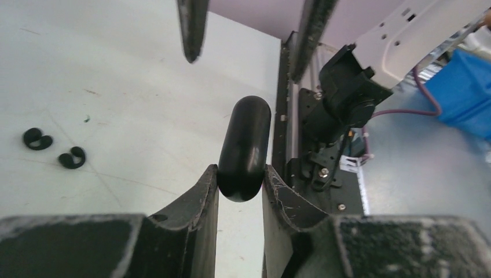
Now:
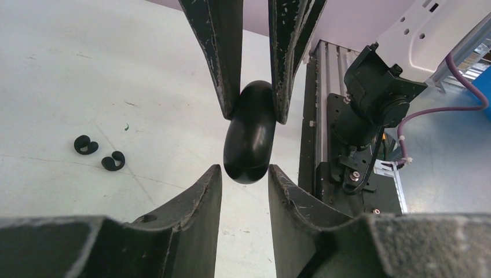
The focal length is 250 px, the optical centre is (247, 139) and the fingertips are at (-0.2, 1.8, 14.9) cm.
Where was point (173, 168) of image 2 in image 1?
[141, 165]
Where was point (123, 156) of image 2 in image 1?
[83, 152]
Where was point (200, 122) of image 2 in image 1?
[170, 114]
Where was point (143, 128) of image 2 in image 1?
[106, 120]
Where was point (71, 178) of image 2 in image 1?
[20, 178]
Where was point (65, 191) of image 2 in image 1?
[14, 192]
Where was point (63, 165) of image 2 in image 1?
[10, 163]
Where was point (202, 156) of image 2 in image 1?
[173, 152]
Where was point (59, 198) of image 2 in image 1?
[7, 201]
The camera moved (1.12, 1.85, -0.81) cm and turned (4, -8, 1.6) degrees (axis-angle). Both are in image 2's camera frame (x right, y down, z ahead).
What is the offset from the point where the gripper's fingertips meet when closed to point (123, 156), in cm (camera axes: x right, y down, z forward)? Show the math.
Match in image 1: (83, 152)
Lens distortion: small
With the camera's turn undone = (83, 152) rotated by (-4, 8, -1.6) degrees = (129, 172)
Shift in y = 172 − 156 = 16 px
Pixels from centre = 172 − 139 = 33 px
Depth = (focal length × move down − pixels from centre × move ahead) / shift = (250 × 1.85 − 33 × (-0.81)) / 16 = (462.5 − (-26.73)) / 16 = 489.23 / 16 = 30.6 cm
Right of the camera = (x − centre x) × depth / focal length = (123 − 247) × 30.6 / 250 = -15.2 cm
Down from the camera = (y − centre y) × depth / focal length = (156 − 139) × 30.6 / 250 = 2.1 cm
From the fingertips = (right, down, depth) − fingertips = (-15.2, 2.1, 30.6) − (-0.2, 1.8, 14.9) = (-15.0, 0.3, 15.7) cm
Between the fingers? no
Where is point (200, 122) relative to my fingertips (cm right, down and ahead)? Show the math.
Match in image 1: (170, 114)
Lens distortion: small
With the camera's turn undone = (170, 114) rotated by (-4, 8, -1.6) degrees = (207, 134)
Shift in y = 134 − 122 = 12 px
Pixels from centre = 134 − 139 = -5 px
Depth = (focal length × move down − pixels from centre × move ahead) / shift = (250 × 1.85 − (-5) × (-0.81)) / 12 = (462.5 − 4.05) / 12 = 458.45 / 12 = 38.2 cm
Right of the camera = (x − centre x) × depth / focal length = (200 − 247) × 38.2 / 250 = -7.2 cm
Down from the camera = (y − centre y) × depth / focal length = (122 − 139) × 38.2 / 250 = -2.6 cm
From the fingertips = (right, down, depth) − fingertips = (-7.2, -2.6, 38.2) − (-0.2, 1.8, 14.9) = (-7.0, -4.4, 23.3) cm
Between the fingers? no
